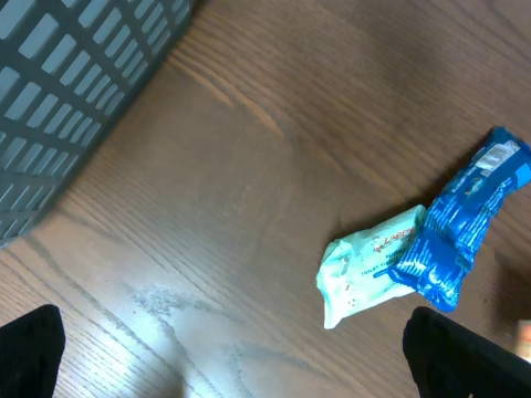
Which one's nearer to the gripper jaws — the pale green packet @ 355,283 or the barcode @ 500,153?
the pale green packet
